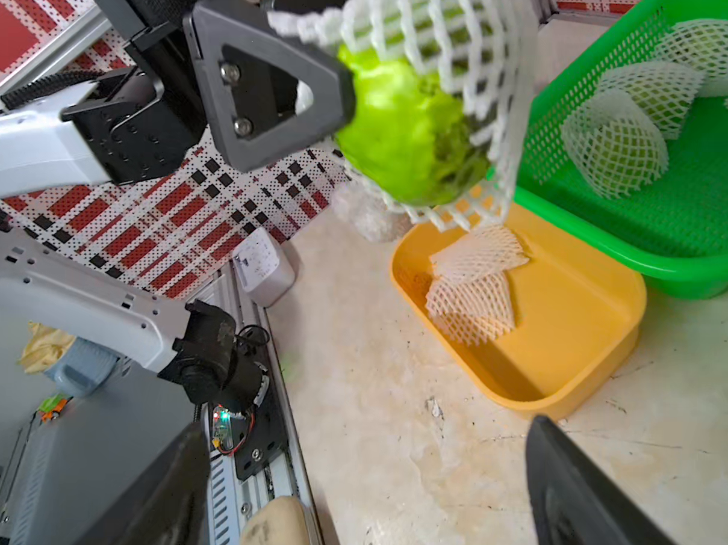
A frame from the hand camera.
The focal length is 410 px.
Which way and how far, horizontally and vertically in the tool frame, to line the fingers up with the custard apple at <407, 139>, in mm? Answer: Right 14 millimeters / up 53 millimeters.
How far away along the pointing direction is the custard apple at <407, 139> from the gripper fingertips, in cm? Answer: 5.7 centimeters.
